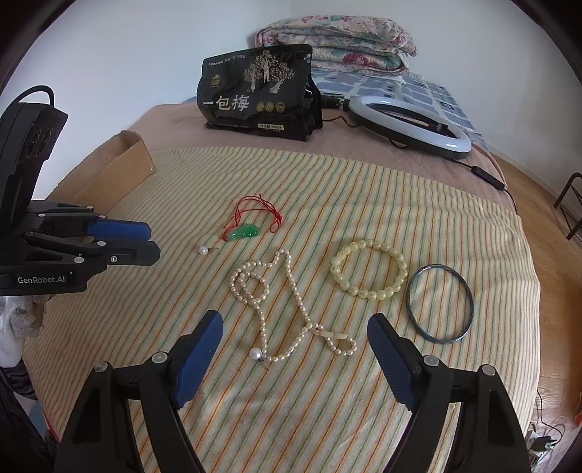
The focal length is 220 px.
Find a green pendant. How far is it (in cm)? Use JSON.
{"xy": [244, 231], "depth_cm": 20.2}
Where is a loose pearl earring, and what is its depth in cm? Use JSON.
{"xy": [204, 250], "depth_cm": 19.3}
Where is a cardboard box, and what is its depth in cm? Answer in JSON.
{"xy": [116, 175], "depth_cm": 23.6}
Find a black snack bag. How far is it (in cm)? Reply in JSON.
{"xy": [258, 95], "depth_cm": 28.8}
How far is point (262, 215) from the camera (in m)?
0.22
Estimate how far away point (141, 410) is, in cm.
11.3
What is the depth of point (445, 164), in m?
0.27
